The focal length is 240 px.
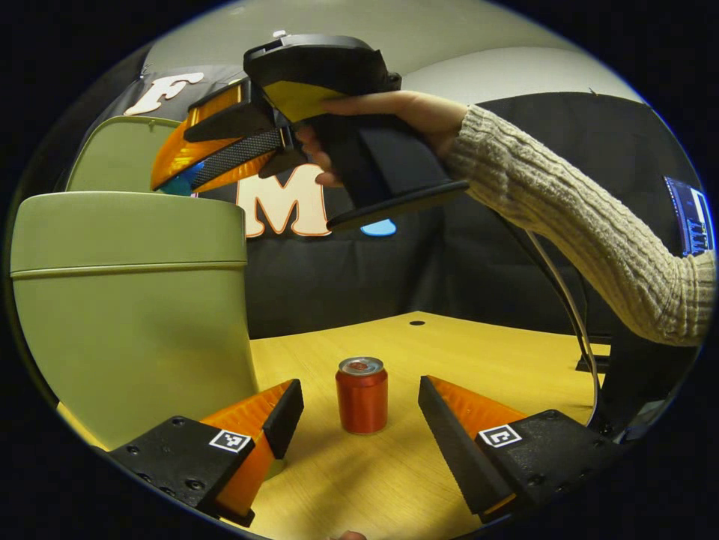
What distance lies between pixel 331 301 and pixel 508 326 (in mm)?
712

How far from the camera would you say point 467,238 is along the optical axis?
3.208 ft

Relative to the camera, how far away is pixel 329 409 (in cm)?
28.0

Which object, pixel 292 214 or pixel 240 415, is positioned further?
pixel 292 214

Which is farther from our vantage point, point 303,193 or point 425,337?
point 303,193

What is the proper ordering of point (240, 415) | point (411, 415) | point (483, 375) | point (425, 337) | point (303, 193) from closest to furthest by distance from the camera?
point (240, 415)
point (411, 415)
point (483, 375)
point (425, 337)
point (303, 193)

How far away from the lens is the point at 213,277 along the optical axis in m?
0.128

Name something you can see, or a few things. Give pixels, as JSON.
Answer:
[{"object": "garbage bin", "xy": [135, 315]}]

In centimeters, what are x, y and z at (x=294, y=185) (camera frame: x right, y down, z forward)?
(-20.6, -30.7, 70.6)

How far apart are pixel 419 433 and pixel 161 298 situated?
287 mm

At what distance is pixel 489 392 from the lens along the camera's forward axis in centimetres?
28.6

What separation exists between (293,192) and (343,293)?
0.414 metres

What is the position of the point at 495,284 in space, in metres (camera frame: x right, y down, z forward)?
(0.560, 0.065, 0.876)

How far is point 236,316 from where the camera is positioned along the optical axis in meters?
0.144

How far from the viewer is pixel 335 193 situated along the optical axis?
0.788 m

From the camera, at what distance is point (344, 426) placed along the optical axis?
220 millimetres

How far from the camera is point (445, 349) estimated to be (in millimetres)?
517

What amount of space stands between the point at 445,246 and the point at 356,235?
1.508ft
